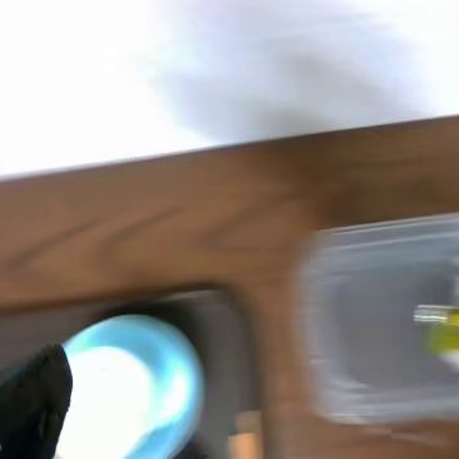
<question>If the gripper were to line up with the light blue bowl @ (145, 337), would it shift left or right?
A) right
B) left</question>
<answer>B) left</answer>
<question>would 0.1 meters of forward travel leave the gripper short of the light blue bowl
A) Yes
B) No</question>
<answer>A) Yes</answer>
